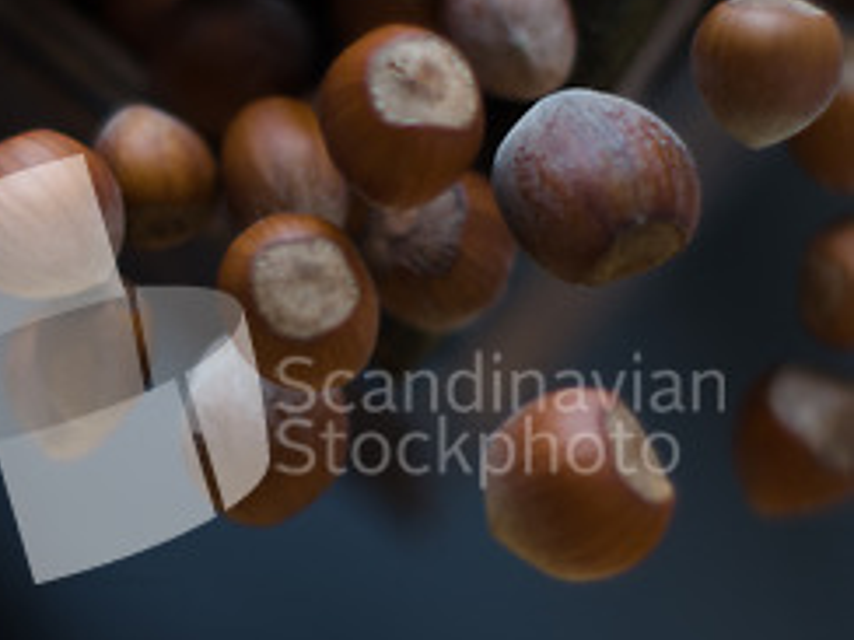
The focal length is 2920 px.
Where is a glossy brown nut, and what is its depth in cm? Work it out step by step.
Pixel: (596, 187)
Opposite edges: (502, 141), (691, 236)
Size in pixels = √((691 − 502)² + (236 − 141)²) = 212 px
Actual size ≈ 2.0 cm
Distance from the camera = focal length × actual size ÷ size in pixels = 2920 × 2.0 ÷ 212 = 27.5 cm
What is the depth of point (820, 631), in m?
0.384
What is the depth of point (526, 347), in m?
0.330
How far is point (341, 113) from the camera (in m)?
0.289
